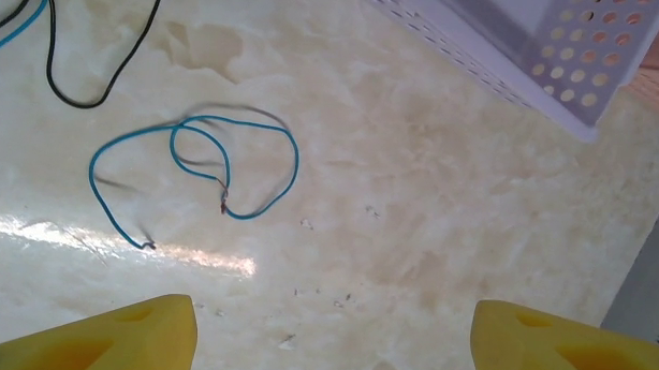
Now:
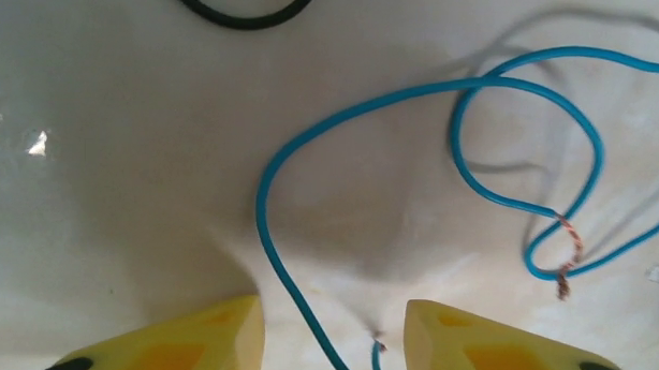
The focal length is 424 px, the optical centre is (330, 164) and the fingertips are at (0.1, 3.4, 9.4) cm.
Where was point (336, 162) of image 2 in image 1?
[122, 156]
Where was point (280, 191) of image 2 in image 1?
[99, 166]
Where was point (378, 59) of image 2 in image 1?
[135, 118]
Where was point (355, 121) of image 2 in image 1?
[128, 140]
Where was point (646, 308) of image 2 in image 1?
[310, 244]
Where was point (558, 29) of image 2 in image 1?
[208, 110]
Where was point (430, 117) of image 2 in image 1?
[161, 140]
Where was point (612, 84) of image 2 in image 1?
[240, 130]
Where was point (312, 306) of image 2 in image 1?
[116, 220]
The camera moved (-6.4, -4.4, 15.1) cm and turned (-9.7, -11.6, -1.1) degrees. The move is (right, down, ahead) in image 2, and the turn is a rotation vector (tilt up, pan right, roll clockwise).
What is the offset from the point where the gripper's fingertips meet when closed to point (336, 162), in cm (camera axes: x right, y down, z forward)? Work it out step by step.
Match in image 1: (122, 156)
Lens distortion: small
With the camera's turn undone = (122, 156) rotated by (9.7, 11.6, 1.1) degrees = (218, 83)
Shift in x = 218 - 336 = -118 px
Pixels from centre = 218 - 330 = -112 px
Depth = (focal length * move right - pixels from centre * move ahead) / shift = (424 * (-6.4) - (-112) * 15.1) / (-118) = (-2713.6 - (-1691.2)) / (-118) = -1022.4 / (-118) = 8.7 cm
Right of the camera = (x - centre x) * depth / focal length = (336 - 330) * 8.7 / 424 = 0.1 cm
Down from the camera = (y - centre y) * depth / focal length = (162 - 164) * 8.7 / 424 = 0.0 cm
From the fingertips = (right, down, depth) - fingertips = (0.1, 0.0, 8.7) - (0.1, 3.4, 9.4) = (0.0, -3.4, -0.7) cm
If I closed now, would that point be between the fingertips? no
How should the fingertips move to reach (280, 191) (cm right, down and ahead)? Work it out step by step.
Match in image 1: (99, 166)
Lens distortion: small
With the camera's turn undone = (99, 166) rotated by (9.7, 11.6, 1.1) degrees = (199, 93)
Shift in y = 93 - 191 = -98 px
Pixels from centre = 93 - 164 = -71 px
Depth = (focal length * move down - pixels from centre * move ahead) / shift = (424 * (-4.4) - (-71) * 15.1) / (-98) = (-1865.6 - (-1072.1)) / (-98) = -793.5 / (-98) = 8.1 cm
Right of the camera = (x - centre x) * depth / focal length = (280 - 330) * 8.1 / 424 = -1.0 cm
Down from the camera = (y - centre y) * depth / focal length = (191 - 164) * 8.1 / 424 = 0.5 cm
From the fingertips = (right, down, depth) - fingertips = (-1.0, 0.5, 8.1) - (0.1, 3.4, 9.4) = (-1.1, -2.9, -1.3) cm
If I closed now, would that point be between the fingertips? no
